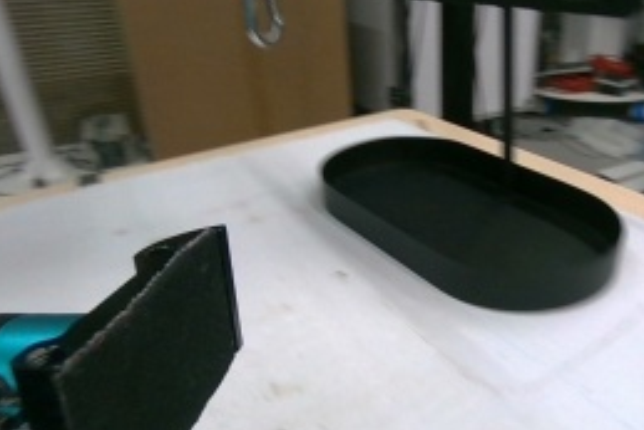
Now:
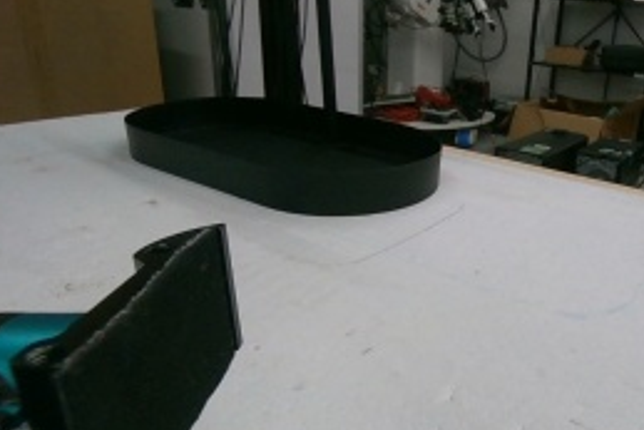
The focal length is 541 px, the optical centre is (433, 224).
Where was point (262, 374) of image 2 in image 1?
out of view
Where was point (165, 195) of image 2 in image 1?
[352, 264]
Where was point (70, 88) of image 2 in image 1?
[271, 67]
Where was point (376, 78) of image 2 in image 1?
[550, 45]
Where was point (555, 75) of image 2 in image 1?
out of view
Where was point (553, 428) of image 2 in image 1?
out of view
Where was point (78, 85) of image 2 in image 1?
[277, 65]
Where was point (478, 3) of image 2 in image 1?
out of view
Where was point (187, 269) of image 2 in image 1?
on the gripper
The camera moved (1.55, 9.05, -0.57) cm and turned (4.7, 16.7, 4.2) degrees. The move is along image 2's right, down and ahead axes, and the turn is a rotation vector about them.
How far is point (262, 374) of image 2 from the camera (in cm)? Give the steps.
In image 1: out of view, so can't triangulate
Depth by eye ~ 20.3 cm
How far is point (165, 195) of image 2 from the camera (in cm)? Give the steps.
In image 1: (352, 264)
Lens distortion: small
With the camera's turn undone = (352, 264) rotated by (-4.7, -16.7, -4.2) degrees = (182, 328)
Parallax in y = 328 - 195 = 133 px
Pixels from centre = 328 - 224 = 104 px
Depth = (focal length * move down - pixels from centre * move ahead) / parallax = (541 * 9.05 - 104 * (-0.57)) / 133 = (4896.05 - (-59.28)) / 133 = 4955.33 / 133 = 37.3 cm
